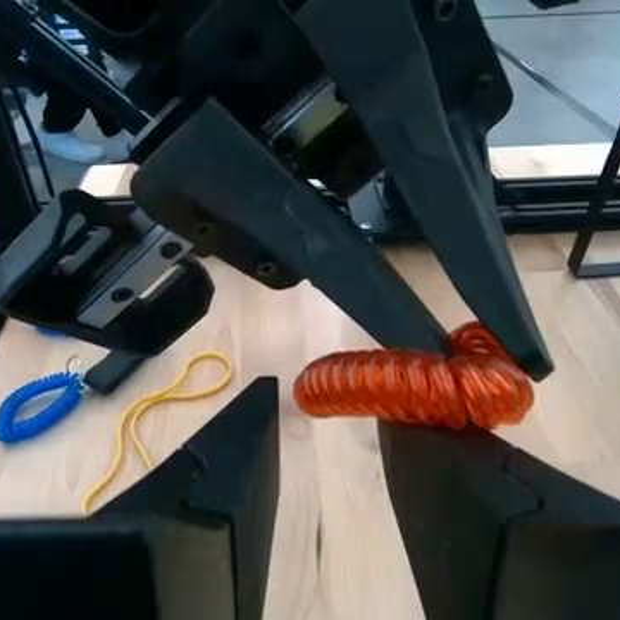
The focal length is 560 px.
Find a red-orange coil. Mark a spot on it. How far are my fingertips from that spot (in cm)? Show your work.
Where the fingertips would meet: pixel (338, 403), depth ~ 10.9 cm
Red-orange coil: pixel (402, 386), depth ~ 9.1 cm
Ahead = object depth - fingertip depth = 9.1 - 10.9 = -1.8 cm
Right of the fingertips ~ 0.9 cm
Down from the fingertips ~ -0.6 cm
Distance = sqrt(ahead**2 + right**2 + down**2) = sqrt((-1.8)**2 + 0.9**2 + (-0.6)**2) = 2.1 cm
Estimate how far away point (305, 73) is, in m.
0.131
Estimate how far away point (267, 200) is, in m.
0.117
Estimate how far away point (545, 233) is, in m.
0.517
